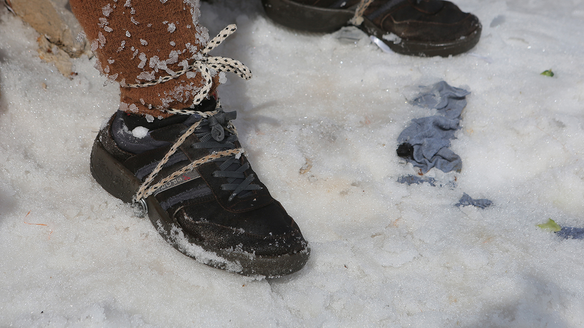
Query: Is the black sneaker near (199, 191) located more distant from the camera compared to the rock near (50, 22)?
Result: No.
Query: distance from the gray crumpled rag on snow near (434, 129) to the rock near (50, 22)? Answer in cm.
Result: 53.2
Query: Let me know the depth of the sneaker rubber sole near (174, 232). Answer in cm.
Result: 59.0
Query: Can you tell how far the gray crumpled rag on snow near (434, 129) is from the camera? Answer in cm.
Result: 73.0
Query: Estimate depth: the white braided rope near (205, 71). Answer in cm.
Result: 60.5
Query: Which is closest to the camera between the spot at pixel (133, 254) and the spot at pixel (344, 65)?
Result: spot at pixel (133, 254)
